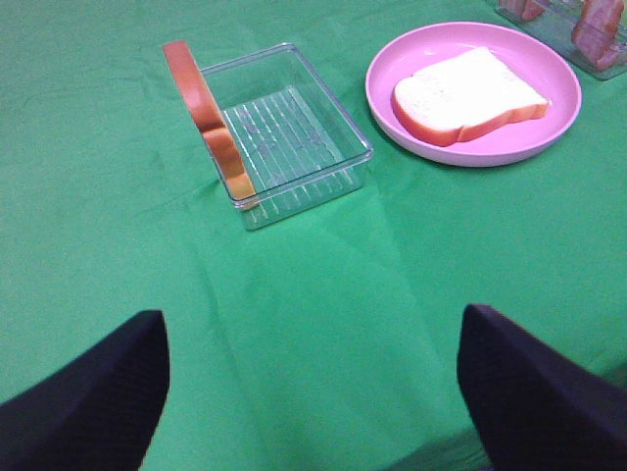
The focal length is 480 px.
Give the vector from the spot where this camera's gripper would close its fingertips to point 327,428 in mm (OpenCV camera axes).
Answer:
(11, 115, 212)

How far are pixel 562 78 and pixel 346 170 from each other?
0.258m

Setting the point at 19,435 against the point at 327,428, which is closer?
the point at 19,435

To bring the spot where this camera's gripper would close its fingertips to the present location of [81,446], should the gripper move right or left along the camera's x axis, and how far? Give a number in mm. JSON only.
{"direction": "left", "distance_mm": 37}

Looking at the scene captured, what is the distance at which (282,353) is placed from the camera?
1.200 ft

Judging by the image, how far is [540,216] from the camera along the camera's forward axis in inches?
16.81

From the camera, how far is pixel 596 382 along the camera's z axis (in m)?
0.083

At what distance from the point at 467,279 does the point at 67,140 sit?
43.5cm

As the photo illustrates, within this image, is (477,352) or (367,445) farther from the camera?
(367,445)

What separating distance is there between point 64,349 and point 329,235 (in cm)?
23.1

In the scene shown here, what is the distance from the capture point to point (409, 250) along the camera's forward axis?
1.358 feet

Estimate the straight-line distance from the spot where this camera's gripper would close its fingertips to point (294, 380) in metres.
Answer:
0.250

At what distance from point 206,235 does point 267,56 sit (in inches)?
8.51

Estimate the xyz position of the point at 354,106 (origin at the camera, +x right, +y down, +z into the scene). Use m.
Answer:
(0.046, -0.118, 0.531)

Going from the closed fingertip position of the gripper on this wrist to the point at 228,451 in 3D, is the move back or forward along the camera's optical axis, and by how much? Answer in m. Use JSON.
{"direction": "forward", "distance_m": 0.207}

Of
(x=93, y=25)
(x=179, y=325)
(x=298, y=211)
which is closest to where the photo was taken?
(x=179, y=325)

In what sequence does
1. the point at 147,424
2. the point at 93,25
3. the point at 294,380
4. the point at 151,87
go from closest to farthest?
the point at 147,424
the point at 294,380
the point at 151,87
the point at 93,25

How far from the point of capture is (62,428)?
0.072 meters

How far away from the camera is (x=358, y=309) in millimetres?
384

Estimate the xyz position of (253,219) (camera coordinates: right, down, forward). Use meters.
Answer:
(-0.053, 0.005, 0.435)

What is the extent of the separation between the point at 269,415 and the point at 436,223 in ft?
0.696

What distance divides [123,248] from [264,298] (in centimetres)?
14.1

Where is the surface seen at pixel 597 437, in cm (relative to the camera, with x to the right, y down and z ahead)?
(4.0, 3.1, 6.8)

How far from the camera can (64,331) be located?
390mm

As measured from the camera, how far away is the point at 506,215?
1.408 feet

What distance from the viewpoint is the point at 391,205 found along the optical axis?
1.458ft
